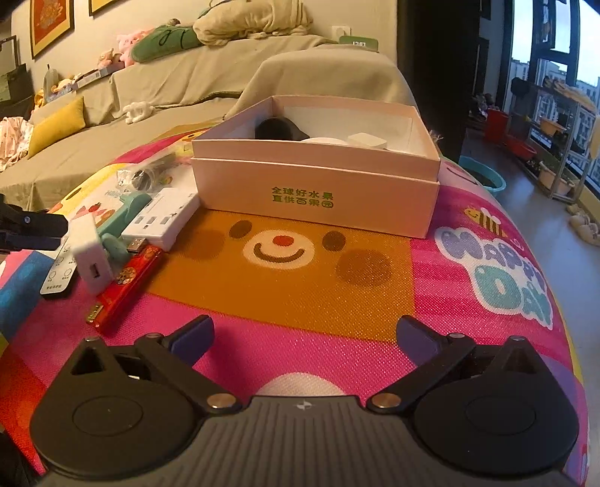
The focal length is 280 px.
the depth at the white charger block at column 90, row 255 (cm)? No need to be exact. It's about 15cm away.
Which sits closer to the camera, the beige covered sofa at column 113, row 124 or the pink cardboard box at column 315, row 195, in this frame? That would be the pink cardboard box.
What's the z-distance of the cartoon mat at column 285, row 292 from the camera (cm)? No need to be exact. Depth: 17cm.
